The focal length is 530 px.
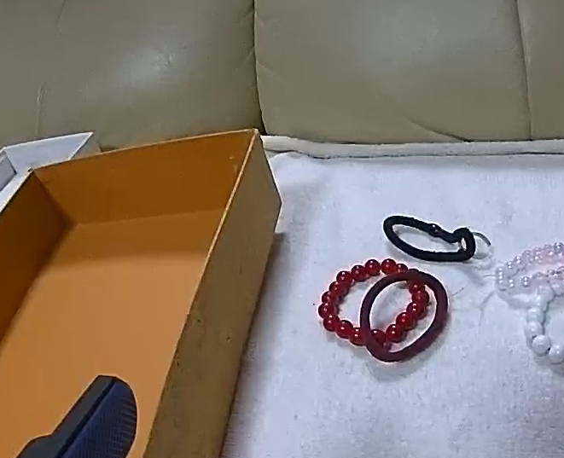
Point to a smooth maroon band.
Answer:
[404,315]

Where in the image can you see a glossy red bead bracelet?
[347, 303]

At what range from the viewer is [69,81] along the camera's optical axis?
20.67 inches

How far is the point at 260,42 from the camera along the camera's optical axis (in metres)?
0.49

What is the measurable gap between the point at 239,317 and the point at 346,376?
0.210 feet

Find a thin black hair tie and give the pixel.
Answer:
(428, 237)

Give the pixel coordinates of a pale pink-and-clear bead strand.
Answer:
(542,262)

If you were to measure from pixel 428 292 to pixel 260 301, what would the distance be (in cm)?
9.8

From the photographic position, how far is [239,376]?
0.27 meters

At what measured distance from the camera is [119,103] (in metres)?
0.51

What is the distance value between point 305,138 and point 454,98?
0.457ft

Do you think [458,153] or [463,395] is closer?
[463,395]

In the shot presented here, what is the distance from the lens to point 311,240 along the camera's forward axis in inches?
13.70

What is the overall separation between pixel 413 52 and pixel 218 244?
25.5 centimetres

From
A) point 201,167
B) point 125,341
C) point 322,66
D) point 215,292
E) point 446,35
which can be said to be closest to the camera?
point 215,292

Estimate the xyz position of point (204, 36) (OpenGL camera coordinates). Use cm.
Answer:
(-8.2, 19.2, -49.8)

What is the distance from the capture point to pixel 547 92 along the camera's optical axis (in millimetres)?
369

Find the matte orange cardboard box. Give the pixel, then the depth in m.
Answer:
(218, 328), 0.249 m

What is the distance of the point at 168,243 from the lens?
36.3 centimetres

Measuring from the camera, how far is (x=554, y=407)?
0.20m

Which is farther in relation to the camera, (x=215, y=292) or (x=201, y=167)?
(x=201, y=167)

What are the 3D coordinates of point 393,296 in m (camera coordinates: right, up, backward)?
(0.062, -0.038, -0.286)
